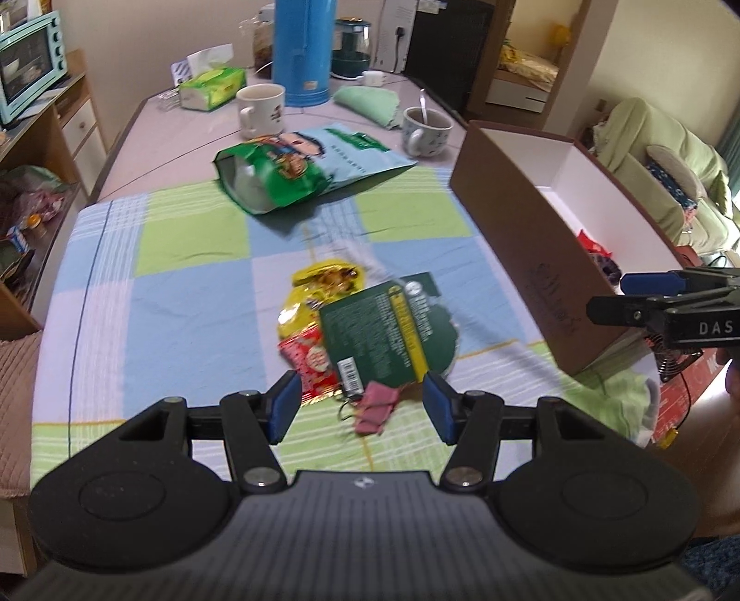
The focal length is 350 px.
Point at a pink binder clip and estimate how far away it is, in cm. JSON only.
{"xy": [375, 409], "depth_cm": 27.4}
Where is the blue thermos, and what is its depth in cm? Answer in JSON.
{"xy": [301, 51], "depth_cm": 53.4}
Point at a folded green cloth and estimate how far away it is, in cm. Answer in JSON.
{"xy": [370, 104], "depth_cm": 61.9}
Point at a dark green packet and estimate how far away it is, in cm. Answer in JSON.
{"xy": [384, 338], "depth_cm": 29.1}
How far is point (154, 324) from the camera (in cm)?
30.9
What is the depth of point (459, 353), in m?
0.336
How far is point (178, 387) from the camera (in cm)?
27.7
